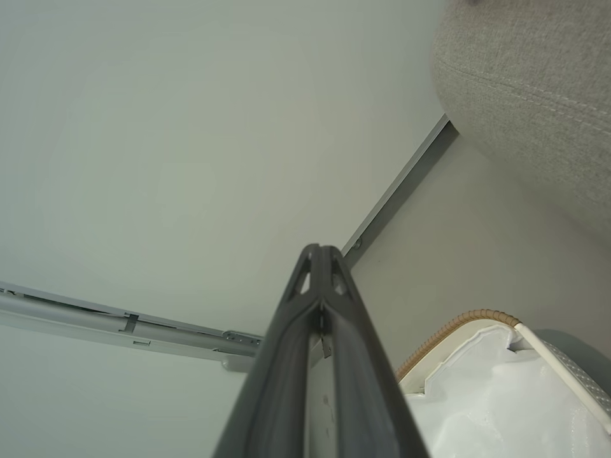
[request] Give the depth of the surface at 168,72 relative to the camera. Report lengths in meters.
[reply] Approx. 0.526 m.
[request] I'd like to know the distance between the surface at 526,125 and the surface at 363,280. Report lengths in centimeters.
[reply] Approx. 64.8 cm.
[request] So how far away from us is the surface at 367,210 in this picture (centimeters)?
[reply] Approx. 75.3 cm.
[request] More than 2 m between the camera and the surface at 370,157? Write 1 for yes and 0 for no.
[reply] 0
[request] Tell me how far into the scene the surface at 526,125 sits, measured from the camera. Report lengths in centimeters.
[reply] Approx. 21.4 cm.
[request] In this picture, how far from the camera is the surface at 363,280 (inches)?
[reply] Approx. 32.6 in.
